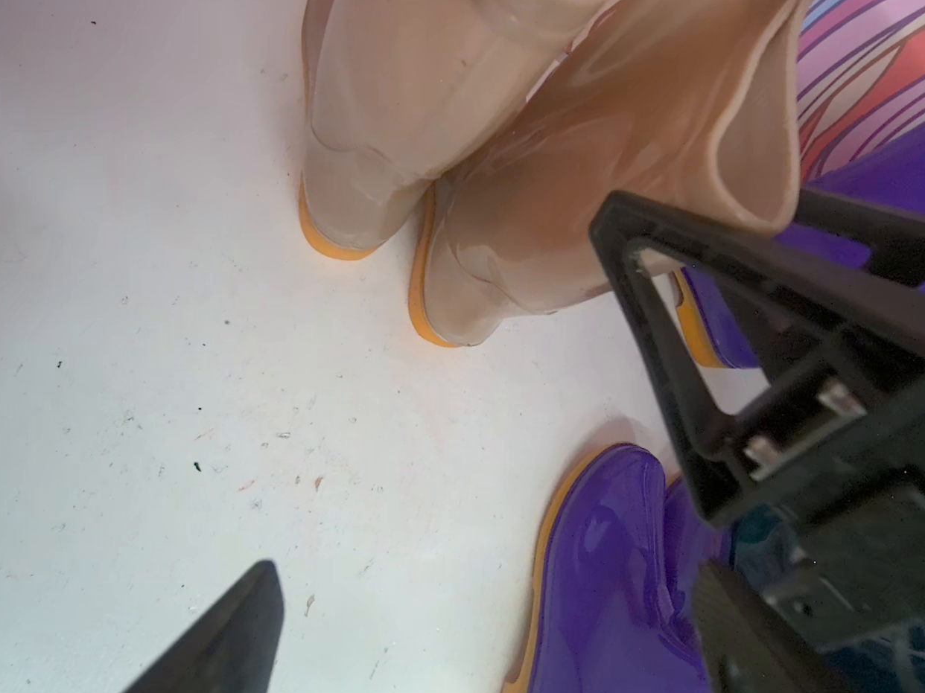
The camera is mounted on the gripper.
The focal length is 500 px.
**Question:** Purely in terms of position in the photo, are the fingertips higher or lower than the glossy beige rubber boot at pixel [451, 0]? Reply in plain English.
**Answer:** In the photo, the fingertips appear lower than the glossy beige rubber boot at pixel [451, 0].

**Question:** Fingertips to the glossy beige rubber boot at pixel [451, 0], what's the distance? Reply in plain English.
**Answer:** Around 14.0 cm to the glossy beige rubber boot at pixel [451, 0].

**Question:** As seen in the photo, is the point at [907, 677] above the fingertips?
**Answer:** No.

